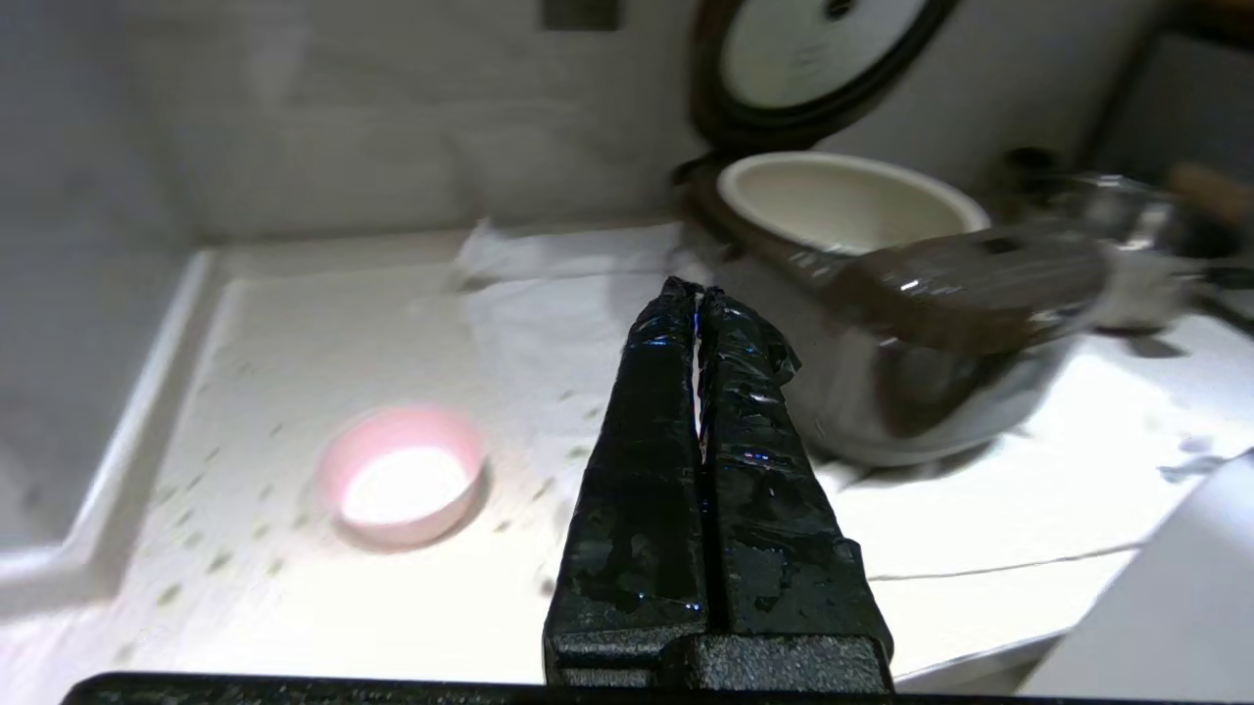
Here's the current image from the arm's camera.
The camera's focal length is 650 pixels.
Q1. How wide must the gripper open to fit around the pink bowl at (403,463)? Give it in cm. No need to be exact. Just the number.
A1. 11

